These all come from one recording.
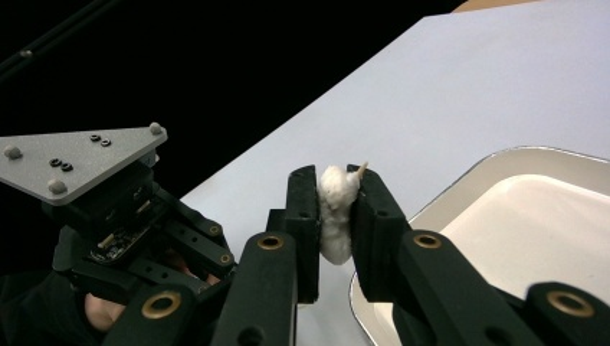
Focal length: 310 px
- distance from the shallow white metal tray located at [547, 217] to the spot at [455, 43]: 0.297 metres
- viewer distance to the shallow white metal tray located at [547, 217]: 0.171 metres
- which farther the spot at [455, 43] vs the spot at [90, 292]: the spot at [455, 43]
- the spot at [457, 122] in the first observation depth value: 0.276 metres
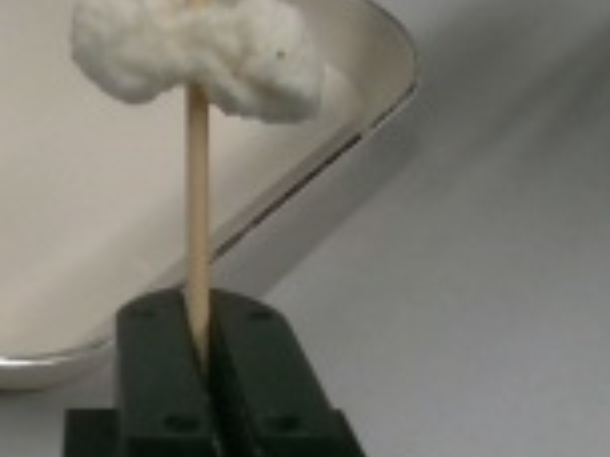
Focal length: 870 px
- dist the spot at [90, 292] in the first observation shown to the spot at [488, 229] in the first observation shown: 0.237 metres
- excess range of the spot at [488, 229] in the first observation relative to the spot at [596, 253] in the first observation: 0.037 metres
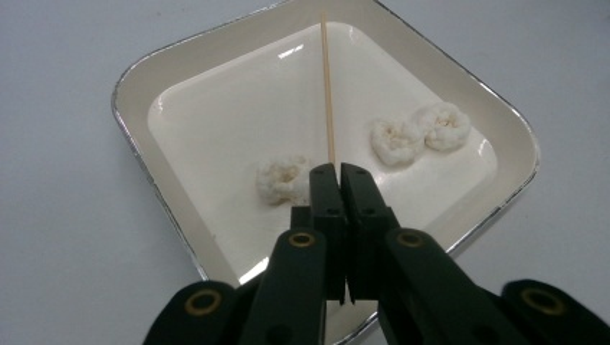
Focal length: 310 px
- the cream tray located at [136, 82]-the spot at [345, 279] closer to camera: the spot at [345, 279]
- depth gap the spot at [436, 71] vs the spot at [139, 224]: 0.035 metres
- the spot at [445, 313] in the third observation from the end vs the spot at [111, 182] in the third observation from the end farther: the spot at [111, 182] in the third observation from the end
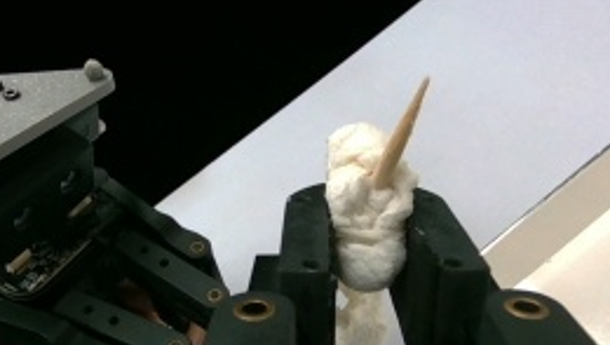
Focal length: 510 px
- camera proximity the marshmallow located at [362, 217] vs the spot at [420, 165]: the marshmallow located at [362, 217]
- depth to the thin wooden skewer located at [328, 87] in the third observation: 0.168 metres
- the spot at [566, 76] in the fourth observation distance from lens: 0.265 metres
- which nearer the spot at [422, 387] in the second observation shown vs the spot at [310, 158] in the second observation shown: the spot at [422, 387] in the second observation shown
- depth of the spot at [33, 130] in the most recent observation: 0.171 metres
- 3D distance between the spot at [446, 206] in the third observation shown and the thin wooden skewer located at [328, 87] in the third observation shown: 0.084 metres
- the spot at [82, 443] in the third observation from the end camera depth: 0.084 metres
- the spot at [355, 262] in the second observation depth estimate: 0.197 metres
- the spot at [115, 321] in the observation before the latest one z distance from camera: 0.111 metres
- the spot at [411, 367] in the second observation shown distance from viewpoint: 0.180 metres
